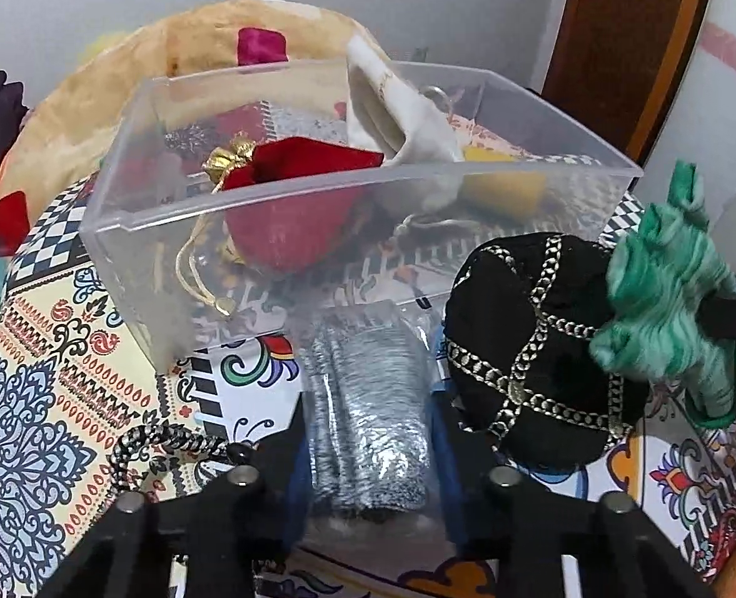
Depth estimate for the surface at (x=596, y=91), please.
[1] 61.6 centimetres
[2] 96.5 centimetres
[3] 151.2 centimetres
3

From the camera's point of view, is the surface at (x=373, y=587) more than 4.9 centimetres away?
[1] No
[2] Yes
2

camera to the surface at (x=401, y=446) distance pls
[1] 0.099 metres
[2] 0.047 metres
1

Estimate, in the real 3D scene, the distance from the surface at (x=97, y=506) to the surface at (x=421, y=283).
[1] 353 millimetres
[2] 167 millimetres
2

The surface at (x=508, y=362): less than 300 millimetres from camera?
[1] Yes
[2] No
1

